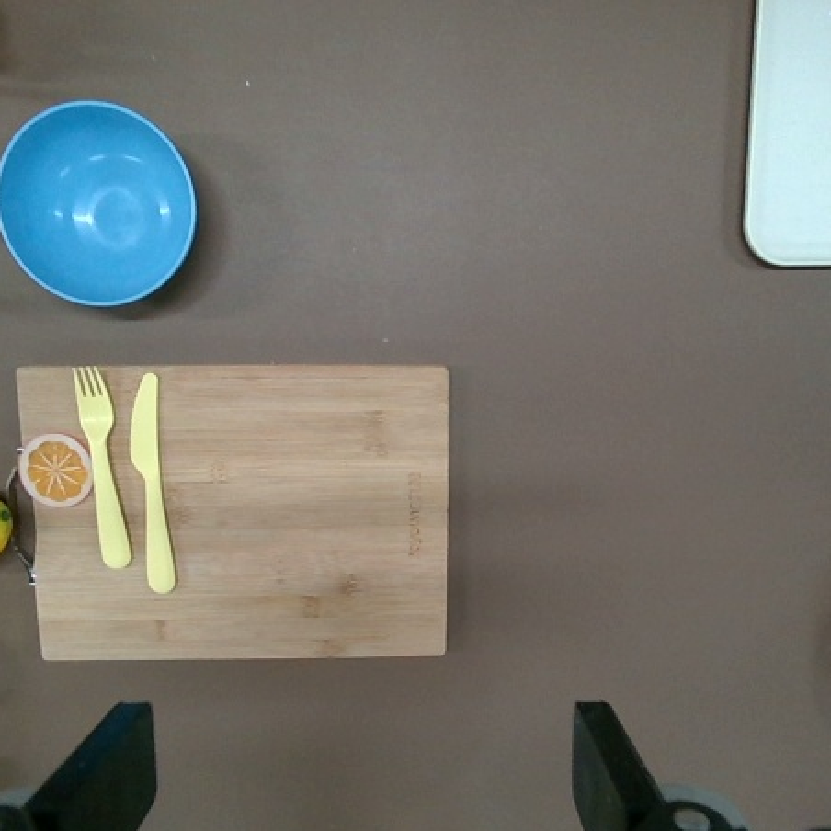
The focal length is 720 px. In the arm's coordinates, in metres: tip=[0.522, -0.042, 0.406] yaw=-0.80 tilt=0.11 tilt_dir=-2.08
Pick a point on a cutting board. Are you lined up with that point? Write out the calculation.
Cutting board: at (304, 473)
Where the gripper would land: (380, 431)
Error right in the picture ≈ -0.060 m
Error up in the picture ≈ -0.031 m
Picture right, in the arm's axes = (cos(yaw), sin(yaw)) = (cos(-0.80), sin(-0.80)) = (0.697, -0.717)
Picture up, in the arm's axes = (-sin(yaw), cos(yaw)) = (0.717, 0.697)
Move = error right × picture right + error up × picture up = -0.060 × (0.697, -0.717) + (-0.031) × (0.717, 0.697) = (-0.064, 0.021) m
Target = tip + move = (0.522, -0.042) + (-0.064, 0.021) = (0.458, -0.021) m
Length of the move = √((-0.064)² + 0.021²) = 0.067 m
Lined up (within 0.02 m)? 0.067 ≥ 0.02, so no
